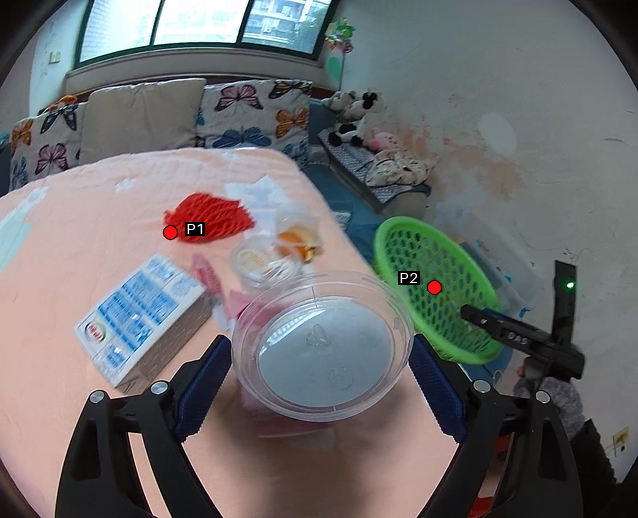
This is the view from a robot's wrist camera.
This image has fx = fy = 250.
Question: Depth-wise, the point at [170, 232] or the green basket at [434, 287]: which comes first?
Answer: the point at [170, 232]

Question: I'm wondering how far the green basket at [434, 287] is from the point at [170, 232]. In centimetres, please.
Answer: 47.7 cm

